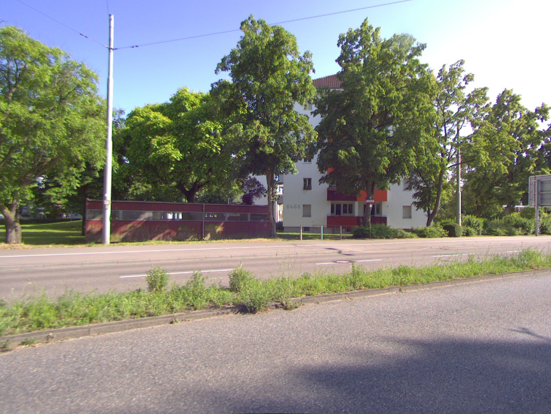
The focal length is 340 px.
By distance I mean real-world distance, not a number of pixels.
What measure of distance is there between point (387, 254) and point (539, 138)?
135 feet

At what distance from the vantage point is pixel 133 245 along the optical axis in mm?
14136

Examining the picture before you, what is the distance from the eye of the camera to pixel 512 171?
4179cm

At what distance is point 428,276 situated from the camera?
7442 mm

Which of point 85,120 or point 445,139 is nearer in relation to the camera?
point 85,120

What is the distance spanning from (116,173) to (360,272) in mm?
24138

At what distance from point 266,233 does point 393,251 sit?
8.62m

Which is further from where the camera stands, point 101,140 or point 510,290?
point 101,140

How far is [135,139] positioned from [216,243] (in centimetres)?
1513

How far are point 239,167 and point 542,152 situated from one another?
40542mm

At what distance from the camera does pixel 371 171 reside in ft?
79.7

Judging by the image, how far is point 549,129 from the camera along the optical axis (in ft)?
131

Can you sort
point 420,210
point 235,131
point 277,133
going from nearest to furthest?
point 235,131 < point 277,133 < point 420,210

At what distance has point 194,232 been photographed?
2075 centimetres

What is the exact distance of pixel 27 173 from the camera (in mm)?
14343

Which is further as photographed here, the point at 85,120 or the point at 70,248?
the point at 85,120

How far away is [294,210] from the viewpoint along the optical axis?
35143 mm

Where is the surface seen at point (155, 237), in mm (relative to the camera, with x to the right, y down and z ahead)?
(-6042, 1497, 17097)

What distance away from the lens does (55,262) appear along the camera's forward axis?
1003 centimetres

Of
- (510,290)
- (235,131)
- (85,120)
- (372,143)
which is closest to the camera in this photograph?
(510,290)

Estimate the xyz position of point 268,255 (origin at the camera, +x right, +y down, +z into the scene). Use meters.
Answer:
(-0.26, 1.72, 12.56)

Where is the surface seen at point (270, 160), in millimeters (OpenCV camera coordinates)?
(-320, -2726, 20604)

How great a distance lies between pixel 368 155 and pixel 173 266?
15.3 meters
